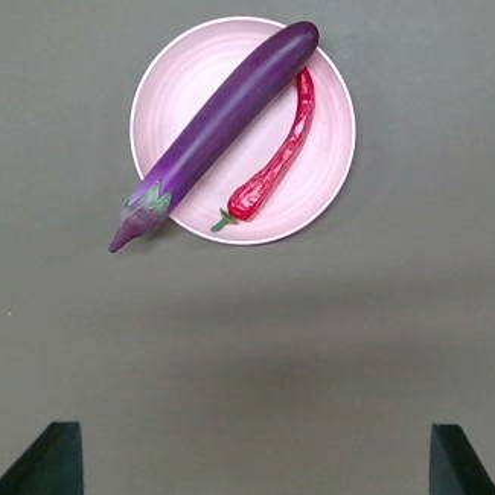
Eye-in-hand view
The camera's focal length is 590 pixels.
Measured in 3D, the distance from the red chili @ (245, 203) to the pink plate @ (197, 61) is 0.133 meters.
The longest side of the long purple eggplant is approximately 0.244 meters.
Edge to edge, the long purple eggplant spans 0.035 meters.
